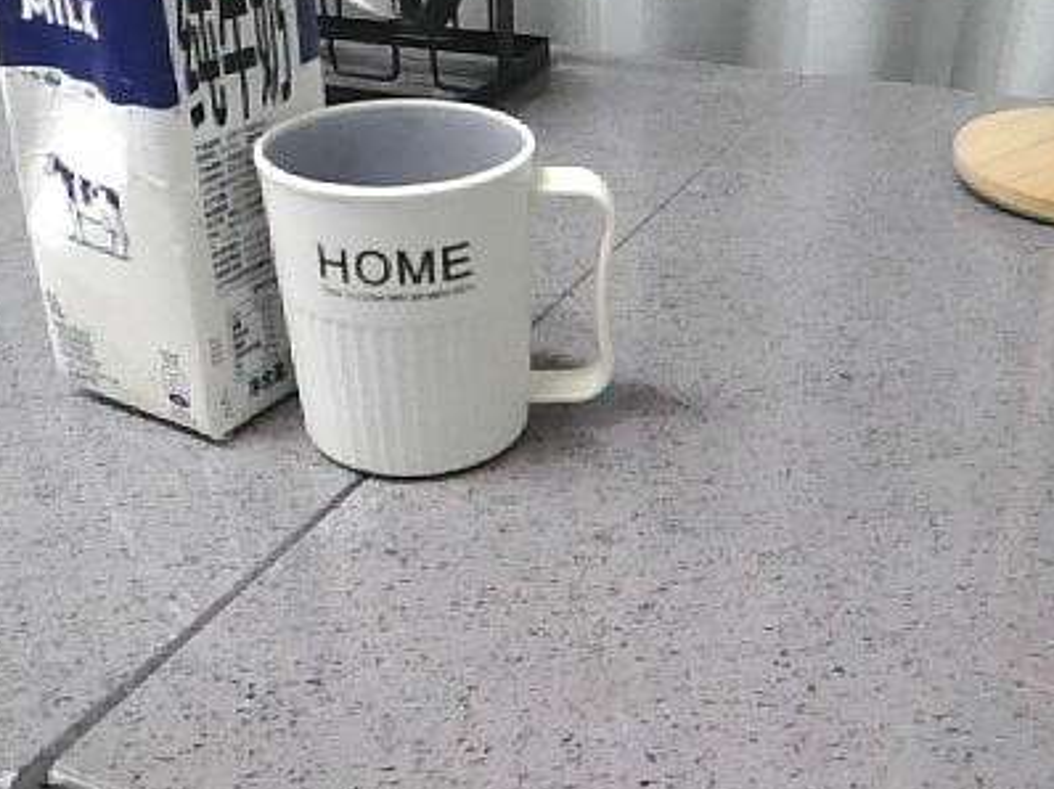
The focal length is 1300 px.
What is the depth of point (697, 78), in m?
0.753
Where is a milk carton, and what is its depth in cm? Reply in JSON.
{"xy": [144, 67], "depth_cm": 36.0}
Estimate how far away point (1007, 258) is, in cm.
54.7
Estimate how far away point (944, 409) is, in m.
0.449
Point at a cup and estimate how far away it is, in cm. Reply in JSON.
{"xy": [398, 199], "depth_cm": 35.7}
